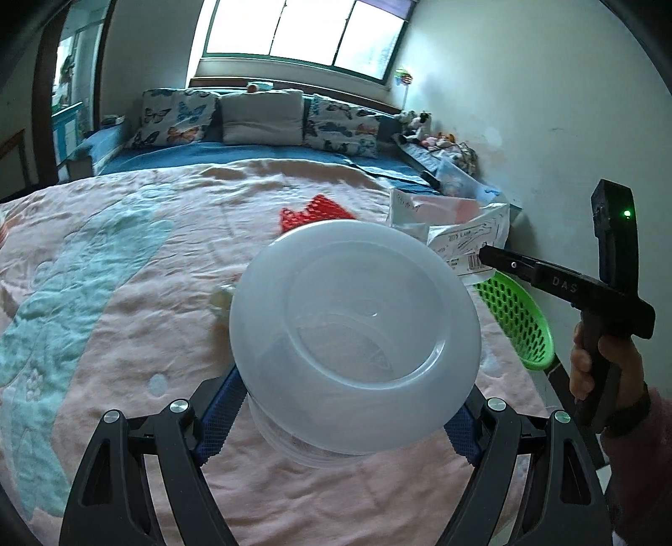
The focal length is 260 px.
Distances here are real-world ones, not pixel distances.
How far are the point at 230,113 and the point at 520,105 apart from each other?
2.04m

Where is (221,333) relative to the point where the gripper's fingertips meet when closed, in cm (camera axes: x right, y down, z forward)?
(-10.6, 0.9, 9.2)

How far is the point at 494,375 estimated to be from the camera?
0.898ft

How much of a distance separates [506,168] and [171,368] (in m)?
2.01

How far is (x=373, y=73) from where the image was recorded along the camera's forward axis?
2.21 metres

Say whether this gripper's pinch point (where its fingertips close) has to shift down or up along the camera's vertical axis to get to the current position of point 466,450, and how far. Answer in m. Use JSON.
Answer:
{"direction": "down", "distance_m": 0.020}

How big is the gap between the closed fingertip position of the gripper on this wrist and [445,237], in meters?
0.13

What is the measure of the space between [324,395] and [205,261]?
0.27 m

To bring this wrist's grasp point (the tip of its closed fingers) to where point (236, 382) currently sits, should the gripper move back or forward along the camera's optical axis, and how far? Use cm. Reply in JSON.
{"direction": "back", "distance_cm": 4.2}

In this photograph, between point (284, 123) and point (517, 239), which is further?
point (284, 123)

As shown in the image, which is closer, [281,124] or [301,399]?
[301,399]

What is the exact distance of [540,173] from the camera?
1149mm

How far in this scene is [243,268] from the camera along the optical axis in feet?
0.94

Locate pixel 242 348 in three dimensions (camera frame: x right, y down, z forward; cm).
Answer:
(-2.8, 1.9, 7.3)

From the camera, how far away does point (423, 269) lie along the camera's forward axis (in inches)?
3.75

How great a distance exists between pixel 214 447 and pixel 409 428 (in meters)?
0.06

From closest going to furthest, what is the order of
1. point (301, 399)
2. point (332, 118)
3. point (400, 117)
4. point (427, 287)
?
point (301, 399)
point (427, 287)
point (332, 118)
point (400, 117)

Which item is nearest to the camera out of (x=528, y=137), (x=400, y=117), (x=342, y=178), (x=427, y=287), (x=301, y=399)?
(x=301, y=399)

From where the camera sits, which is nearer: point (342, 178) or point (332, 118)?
point (342, 178)

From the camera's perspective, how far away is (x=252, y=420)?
0.583 ft

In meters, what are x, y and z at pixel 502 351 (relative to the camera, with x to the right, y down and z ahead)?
(0.239, 0.094, 0.305)

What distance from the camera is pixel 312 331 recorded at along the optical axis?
0.274 ft

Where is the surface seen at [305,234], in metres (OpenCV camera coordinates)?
(-0.011, -0.020, 0.097)

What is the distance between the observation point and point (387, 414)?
0.209 ft

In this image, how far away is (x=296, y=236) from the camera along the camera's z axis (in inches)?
3.78

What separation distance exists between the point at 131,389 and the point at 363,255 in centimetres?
21.8

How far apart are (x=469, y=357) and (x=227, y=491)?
184 mm
